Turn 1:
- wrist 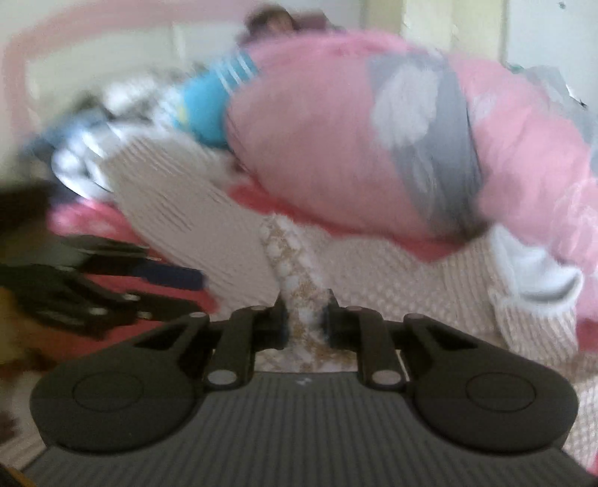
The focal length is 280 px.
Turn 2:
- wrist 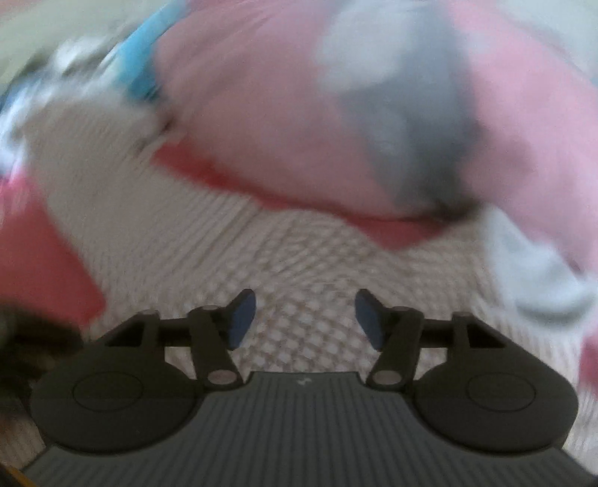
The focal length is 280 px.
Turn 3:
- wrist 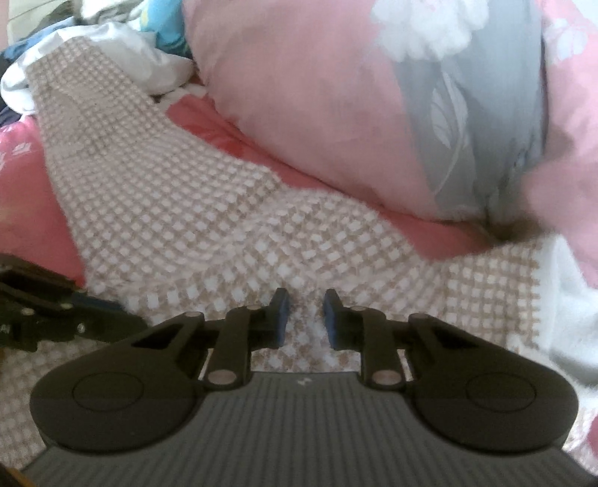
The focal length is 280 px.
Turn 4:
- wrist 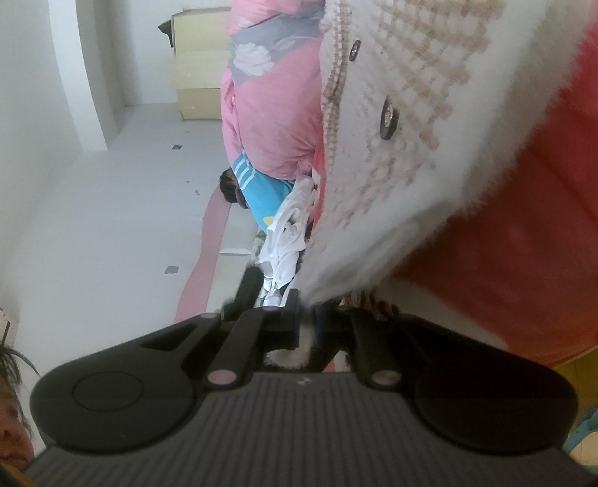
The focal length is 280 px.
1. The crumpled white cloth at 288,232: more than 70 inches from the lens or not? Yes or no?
No
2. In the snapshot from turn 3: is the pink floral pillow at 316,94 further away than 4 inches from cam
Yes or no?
Yes
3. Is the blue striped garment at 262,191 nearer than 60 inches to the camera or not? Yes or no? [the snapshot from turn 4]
Yes
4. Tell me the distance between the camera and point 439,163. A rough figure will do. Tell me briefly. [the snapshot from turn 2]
8 inches or so.
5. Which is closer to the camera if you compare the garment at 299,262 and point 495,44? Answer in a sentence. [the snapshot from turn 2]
Point 495,44 is in front.
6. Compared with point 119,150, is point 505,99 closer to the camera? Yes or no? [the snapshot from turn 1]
Yes
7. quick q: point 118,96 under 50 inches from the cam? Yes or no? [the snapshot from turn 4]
No
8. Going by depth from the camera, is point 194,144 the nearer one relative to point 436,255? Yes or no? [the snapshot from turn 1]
No
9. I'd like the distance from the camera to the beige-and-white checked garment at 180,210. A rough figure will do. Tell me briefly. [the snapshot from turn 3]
Around 8 inches.
